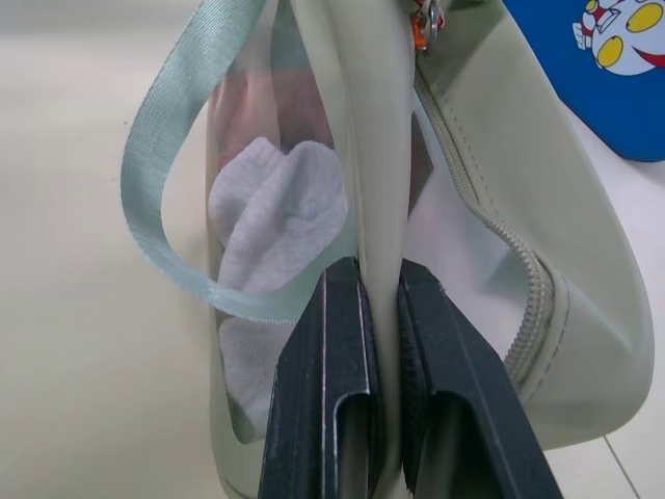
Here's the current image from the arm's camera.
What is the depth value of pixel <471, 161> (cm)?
~11.1cm
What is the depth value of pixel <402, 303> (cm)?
~7.1cm
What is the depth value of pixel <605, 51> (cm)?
~38.0cm
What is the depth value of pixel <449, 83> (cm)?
~11.8cm
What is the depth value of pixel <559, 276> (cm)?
~8.1cm
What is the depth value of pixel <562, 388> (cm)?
~7.8cm
